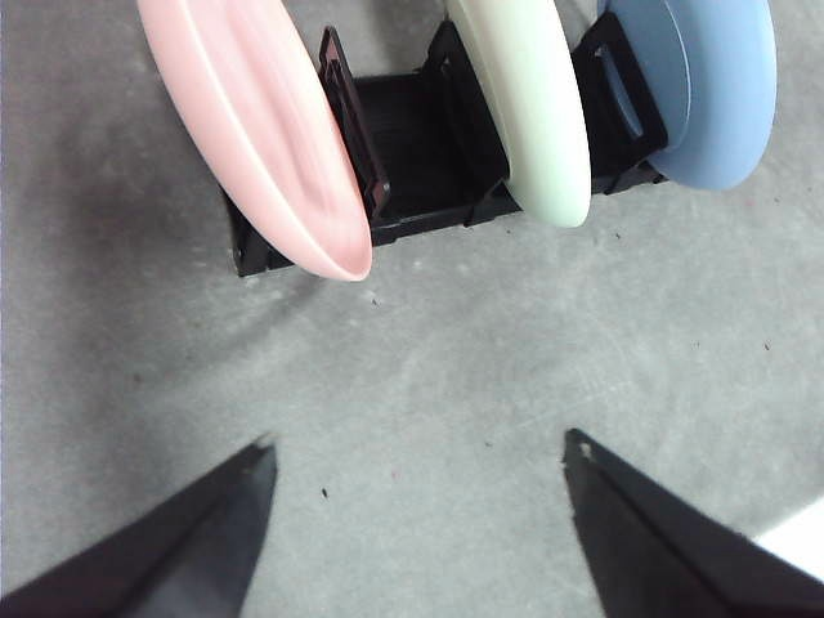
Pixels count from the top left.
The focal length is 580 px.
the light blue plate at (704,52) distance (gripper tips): 13.2 in
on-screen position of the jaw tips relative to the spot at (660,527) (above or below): above
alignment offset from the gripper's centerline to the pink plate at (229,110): left: 2.7 in, then up: 2.5 in
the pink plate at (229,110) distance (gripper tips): 5.7 in
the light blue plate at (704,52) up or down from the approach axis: up
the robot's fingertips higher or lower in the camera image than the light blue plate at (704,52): lower
